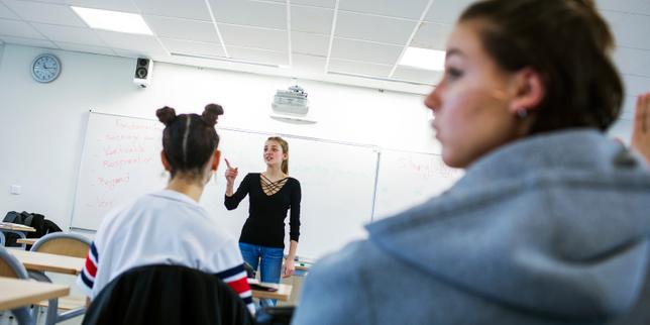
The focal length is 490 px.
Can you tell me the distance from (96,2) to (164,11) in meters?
0.54

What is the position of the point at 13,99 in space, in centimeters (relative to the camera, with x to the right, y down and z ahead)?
(-330, -67, 515)

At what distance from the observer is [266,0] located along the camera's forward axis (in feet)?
11.5

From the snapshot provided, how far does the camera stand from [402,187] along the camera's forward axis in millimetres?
5043

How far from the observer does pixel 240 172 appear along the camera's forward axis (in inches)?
194

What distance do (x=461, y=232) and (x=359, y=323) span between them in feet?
0.36

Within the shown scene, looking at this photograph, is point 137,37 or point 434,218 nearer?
point 434,218

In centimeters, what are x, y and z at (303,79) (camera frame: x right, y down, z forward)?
(-23, -89, 522)

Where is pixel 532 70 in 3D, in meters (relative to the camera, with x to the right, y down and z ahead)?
(0.20, -0.09, 0.47)

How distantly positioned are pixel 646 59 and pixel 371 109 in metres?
2.47

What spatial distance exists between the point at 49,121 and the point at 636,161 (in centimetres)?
569

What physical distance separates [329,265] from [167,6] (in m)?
3.80

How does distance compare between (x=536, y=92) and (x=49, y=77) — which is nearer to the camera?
(x=536, y=92)

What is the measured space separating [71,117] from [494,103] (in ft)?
17.9

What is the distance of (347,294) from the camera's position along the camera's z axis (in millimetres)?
400

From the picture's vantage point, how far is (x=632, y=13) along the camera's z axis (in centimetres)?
312

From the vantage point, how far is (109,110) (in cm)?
508

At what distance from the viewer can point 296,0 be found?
3.45 metres

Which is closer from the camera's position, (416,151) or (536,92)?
(536,92)

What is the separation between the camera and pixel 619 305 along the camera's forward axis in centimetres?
35

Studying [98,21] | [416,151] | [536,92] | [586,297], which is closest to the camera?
[586,297]

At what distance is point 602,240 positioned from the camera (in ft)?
1.14

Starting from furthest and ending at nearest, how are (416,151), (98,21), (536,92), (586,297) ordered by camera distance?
(416,151) → (98,21) → (536,92) → (586,297)
